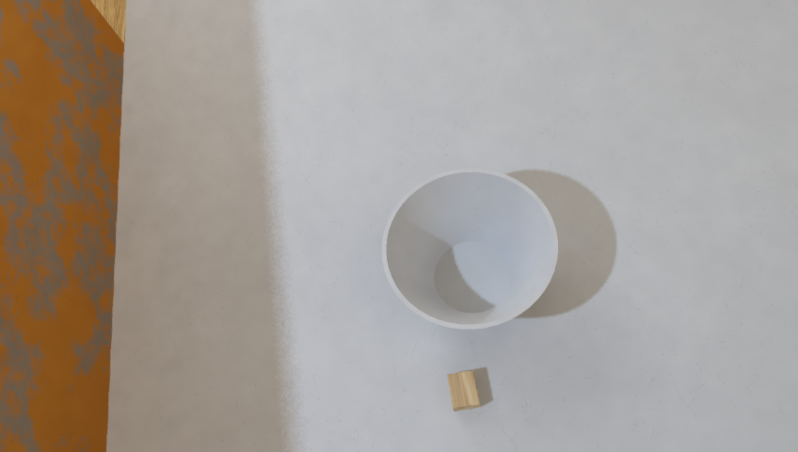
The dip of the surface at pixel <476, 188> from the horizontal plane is 67°.
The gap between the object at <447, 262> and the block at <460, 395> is 4 centimetres.
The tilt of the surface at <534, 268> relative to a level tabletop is 66°.
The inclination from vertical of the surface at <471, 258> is 90°.
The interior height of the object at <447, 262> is 8 centimetres.
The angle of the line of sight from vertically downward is 27°.
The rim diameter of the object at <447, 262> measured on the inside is 15 centimetres.
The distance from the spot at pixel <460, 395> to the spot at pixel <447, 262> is 13 centimetres.
